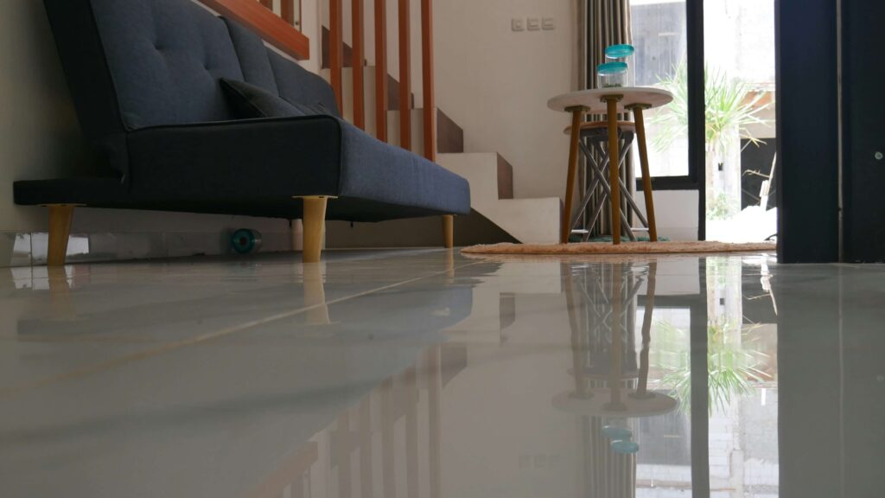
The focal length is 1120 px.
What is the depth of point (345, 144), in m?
3.968
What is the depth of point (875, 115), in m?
3.239
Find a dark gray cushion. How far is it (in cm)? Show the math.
Position in the image: (257, 102)
Edge pixels: (221, 86), (310, 113)
Size in the image = √((310 − 221)² + (113 − 86)²) = 93 px
Physical size ≈ 38.3 cm
Depth = focal length × physical size / size in the image = 1120 × 38.3 / 93 = 461.2 cm
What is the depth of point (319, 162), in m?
3.955
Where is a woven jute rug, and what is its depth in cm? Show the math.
Position in the image: (620, 249)
Edge pixels: (461, 249), (774, 246)
Size in the image = √((774 − 461)² + (249 − 246)²) = 313 px
Physical size ≈ 123.7 cm
Depth = focal length × physical size / size in the image = 1120 × 123.7 / 313 = 442.6 cm
